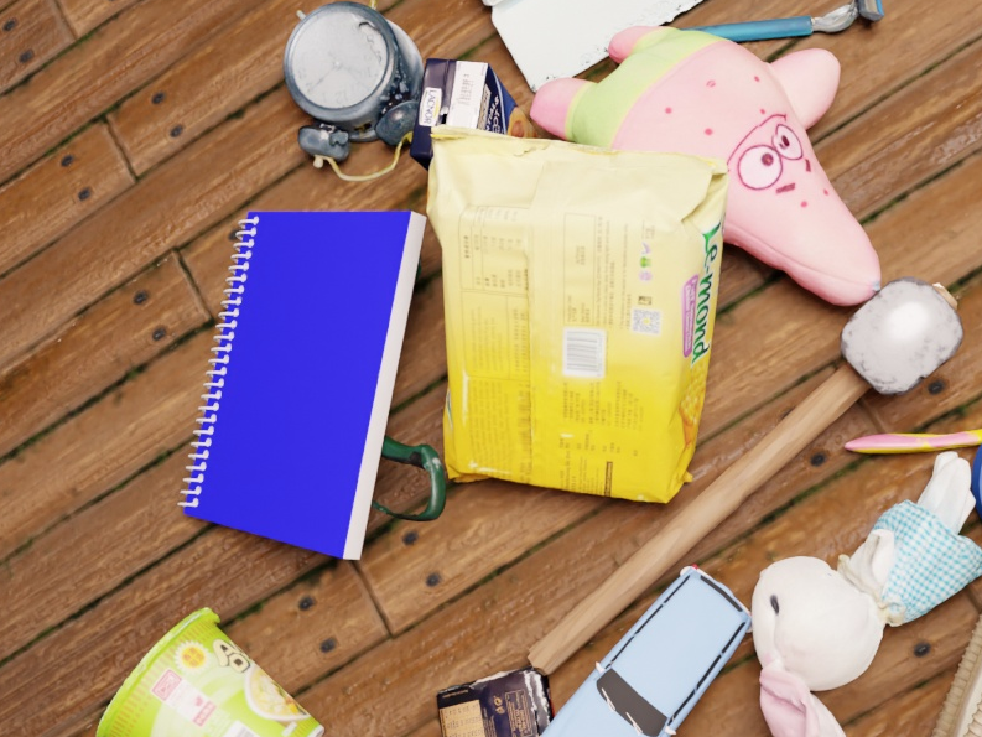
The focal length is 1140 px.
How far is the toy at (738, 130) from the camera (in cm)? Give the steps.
Edges: (547, 81), (879, 286)
Real span ~ 23.6 cm
Span in pixels = sqrt((879 - 547)**2 + (286 - 81)**2) = 390 px
Depth = focal length * real span / span in pixels = 1140 * 23.6 / 390 = 69.0 cm
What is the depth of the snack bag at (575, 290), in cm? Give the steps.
Edges: (571, 142), (571, 492)
Real span ~ 19.8 cm
Span in pixels = 492 - 142 = 350 px
Depth = focal length * real span / span in pixels = 1140 * 19.8 / 350 = 64.5 cm
